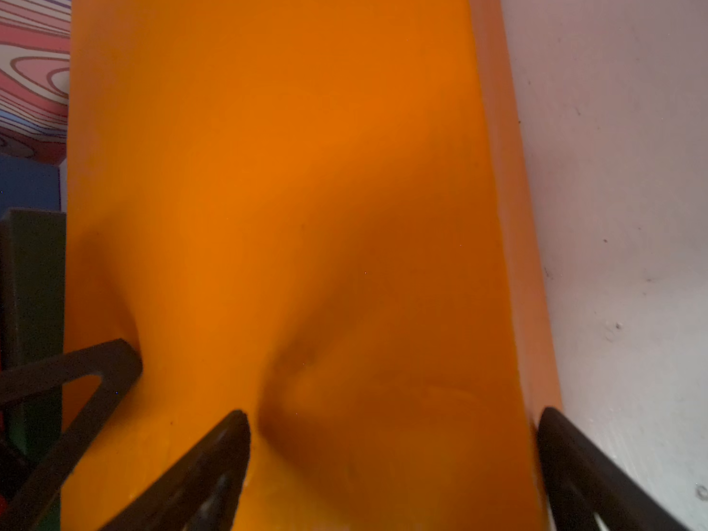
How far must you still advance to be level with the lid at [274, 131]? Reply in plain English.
Still 4.5 cm.
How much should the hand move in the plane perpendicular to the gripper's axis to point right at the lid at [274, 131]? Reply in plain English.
Shift 4.1 cm to the left and 7.2 cm up.
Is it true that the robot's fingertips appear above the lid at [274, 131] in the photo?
No.
